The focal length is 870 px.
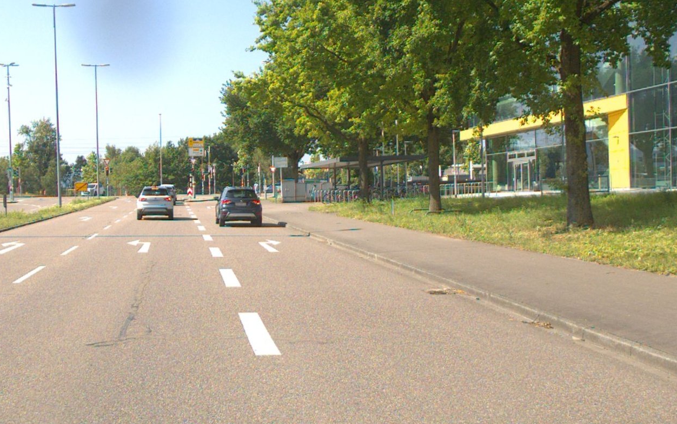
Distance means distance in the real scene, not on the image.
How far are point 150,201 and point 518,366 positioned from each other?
110ft

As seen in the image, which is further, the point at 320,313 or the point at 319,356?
the point at 320,313

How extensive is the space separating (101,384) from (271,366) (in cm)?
149

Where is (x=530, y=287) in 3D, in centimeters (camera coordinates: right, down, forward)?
(269, 100, 1250)

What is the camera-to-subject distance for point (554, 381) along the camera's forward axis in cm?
722

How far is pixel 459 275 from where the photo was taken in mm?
14418

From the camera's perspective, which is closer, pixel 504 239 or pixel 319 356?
pixel 319 356

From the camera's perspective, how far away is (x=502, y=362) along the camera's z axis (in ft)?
26.0

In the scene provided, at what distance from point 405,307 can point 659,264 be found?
482 cm

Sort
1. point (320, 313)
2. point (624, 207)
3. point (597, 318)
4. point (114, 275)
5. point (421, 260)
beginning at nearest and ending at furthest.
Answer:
point (597, 318)
point (320, 313)
point (114, 275)
point (421, 260)
point (624, 207)

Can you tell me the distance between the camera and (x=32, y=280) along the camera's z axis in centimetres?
1457

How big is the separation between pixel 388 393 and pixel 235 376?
128 centimetres

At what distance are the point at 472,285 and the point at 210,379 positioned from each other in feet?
22.1

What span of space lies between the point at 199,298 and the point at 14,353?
4380 millimetres

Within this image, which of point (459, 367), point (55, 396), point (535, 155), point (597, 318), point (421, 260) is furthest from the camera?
point (535, 155)

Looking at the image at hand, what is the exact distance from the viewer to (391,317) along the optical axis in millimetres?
10651

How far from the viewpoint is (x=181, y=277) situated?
15.1m

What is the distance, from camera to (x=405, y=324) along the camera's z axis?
10.1 metres

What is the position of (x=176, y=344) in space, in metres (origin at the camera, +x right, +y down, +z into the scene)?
(-1.62, 1.26, 8.66)

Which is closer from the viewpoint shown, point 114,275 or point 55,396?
point 55,396

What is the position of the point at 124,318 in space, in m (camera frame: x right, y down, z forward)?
(-2.57, 1.22, 10.39)

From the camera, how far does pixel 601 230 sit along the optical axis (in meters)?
21.1

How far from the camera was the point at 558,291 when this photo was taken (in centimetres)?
1202
